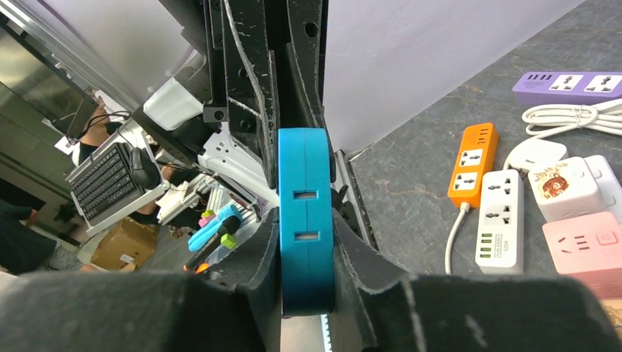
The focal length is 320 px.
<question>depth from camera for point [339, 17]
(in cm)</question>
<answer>68</answer>
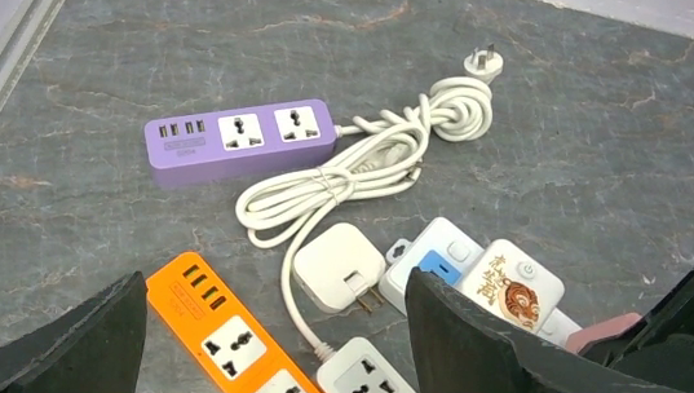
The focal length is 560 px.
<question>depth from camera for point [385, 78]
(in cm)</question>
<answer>57</answer>
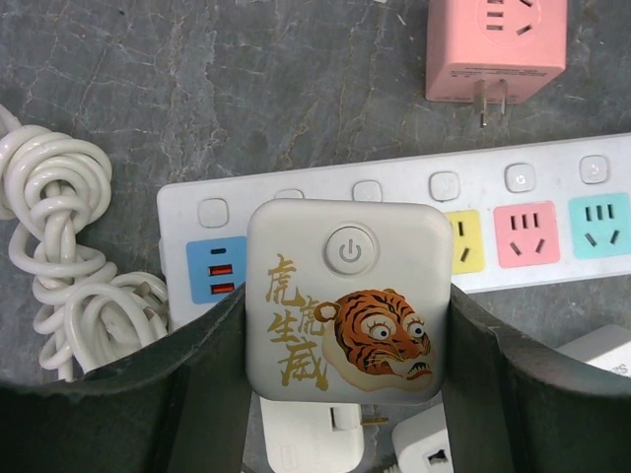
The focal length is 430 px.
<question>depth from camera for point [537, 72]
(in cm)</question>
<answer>20</answer>
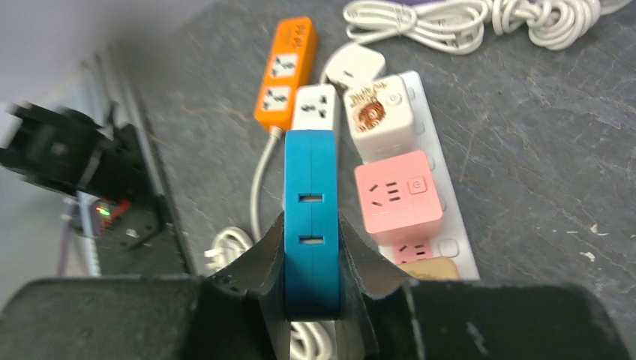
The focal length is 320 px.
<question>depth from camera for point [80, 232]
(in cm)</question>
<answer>45</answer>
